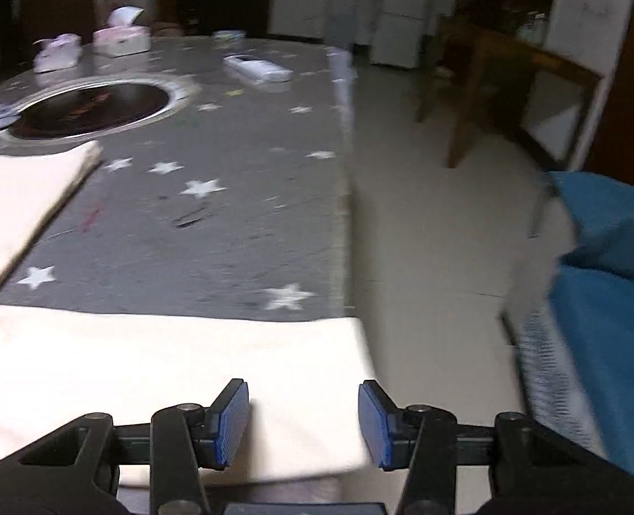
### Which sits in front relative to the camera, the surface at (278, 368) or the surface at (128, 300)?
The surface at (278, 368)

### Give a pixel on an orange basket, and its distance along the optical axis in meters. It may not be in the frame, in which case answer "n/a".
n/a

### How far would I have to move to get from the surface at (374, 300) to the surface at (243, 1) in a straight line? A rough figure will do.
4.33 metres

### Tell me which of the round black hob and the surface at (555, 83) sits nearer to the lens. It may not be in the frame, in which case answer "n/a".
The round black hob

